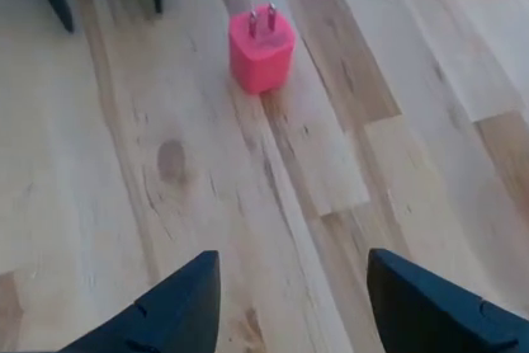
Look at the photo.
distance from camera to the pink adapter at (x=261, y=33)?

It's about 24.1 cm away.

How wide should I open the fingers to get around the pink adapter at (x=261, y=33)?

Somewhere near 3.8 cm.

